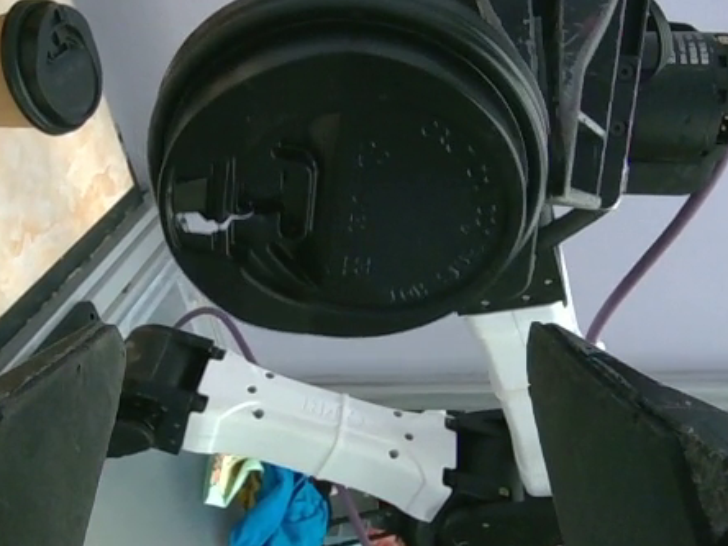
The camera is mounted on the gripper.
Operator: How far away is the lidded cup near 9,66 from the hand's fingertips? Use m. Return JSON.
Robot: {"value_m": 0.371}
